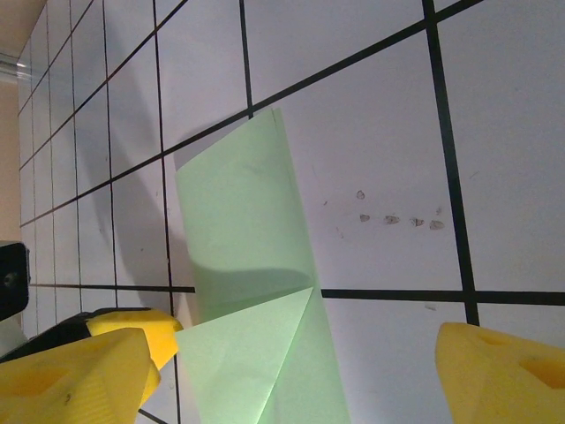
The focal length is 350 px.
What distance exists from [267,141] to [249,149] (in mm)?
15

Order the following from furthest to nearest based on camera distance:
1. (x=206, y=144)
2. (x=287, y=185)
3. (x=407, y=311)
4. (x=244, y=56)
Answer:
(x=206, y=144)
(x=244, y=56)
(x=287, y=185)
(x=407, y=311)

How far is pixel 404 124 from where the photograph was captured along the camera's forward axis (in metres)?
0.134

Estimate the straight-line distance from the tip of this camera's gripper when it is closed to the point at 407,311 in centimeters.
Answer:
6.1

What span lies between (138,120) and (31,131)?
388 millimetres

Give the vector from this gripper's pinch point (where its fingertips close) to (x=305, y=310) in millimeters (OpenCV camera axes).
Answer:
(9, 11, 74)

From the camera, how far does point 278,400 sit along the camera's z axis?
179mm

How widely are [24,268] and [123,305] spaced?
0.370ft

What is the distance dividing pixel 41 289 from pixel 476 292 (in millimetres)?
575

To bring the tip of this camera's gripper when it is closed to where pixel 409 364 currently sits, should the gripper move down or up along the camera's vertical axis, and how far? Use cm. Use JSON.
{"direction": "down", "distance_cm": 2.2}

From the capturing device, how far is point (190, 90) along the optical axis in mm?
237

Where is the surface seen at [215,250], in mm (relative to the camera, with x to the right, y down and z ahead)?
(-41, 21, 215)

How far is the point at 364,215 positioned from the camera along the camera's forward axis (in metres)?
0.146

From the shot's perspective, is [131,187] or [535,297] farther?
[131,187]

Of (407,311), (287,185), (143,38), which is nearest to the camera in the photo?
(407,311)

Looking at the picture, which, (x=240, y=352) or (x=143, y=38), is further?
(x=143, y=38)

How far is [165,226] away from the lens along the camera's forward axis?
0.258 meters

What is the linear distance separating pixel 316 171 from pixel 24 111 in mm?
642

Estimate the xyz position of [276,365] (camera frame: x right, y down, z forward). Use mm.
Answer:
(-3, 77, 179)

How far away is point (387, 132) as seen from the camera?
0.456ft

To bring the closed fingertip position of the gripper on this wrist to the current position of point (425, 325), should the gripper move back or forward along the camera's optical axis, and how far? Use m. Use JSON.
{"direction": "forward", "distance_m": 0.035}

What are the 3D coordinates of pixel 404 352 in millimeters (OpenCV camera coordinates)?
(47, 53, 133)

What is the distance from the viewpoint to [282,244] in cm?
17.8

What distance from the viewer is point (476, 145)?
0.117 m

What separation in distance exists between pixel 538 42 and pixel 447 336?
0.093 metres

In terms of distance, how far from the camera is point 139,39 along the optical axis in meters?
0.289

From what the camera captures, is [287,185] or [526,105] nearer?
[526,105]
